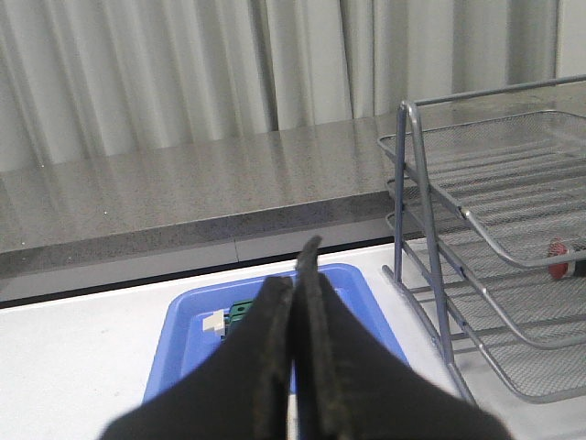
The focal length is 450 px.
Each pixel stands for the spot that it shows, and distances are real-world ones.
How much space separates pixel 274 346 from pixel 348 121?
3.969 ft

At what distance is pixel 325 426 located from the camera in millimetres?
62

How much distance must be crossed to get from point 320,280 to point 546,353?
17.21 inches

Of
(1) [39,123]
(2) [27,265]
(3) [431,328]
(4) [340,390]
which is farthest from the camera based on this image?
(1) [39,123]

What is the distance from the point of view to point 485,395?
433 mm

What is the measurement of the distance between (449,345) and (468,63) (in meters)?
1.05

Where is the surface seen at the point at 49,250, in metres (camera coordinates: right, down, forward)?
(-0.373, 0.078, 0.693)

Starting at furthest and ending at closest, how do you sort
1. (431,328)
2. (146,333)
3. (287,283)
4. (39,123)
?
(39,123) → (146,333) → (431,328) → (287,283)

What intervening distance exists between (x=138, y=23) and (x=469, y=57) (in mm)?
899

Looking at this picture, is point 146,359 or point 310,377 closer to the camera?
point 310,377

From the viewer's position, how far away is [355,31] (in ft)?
3.90

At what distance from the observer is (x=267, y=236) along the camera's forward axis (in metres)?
0.73

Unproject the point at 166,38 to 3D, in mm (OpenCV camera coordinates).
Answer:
(-332, -417, 1174)

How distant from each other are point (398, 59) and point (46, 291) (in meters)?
1.02

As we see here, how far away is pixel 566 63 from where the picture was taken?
49.74 inches

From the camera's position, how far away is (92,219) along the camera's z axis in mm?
775

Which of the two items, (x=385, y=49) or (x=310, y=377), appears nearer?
(x=310, y=377)

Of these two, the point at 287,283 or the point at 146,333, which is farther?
the point at 146,333

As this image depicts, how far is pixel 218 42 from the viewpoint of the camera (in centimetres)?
118.6

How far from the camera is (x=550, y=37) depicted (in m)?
1.22

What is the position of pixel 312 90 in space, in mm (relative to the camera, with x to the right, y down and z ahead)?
(51, -298, 1224)

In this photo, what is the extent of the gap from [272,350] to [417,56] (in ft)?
4.27

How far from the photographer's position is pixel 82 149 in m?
1.26
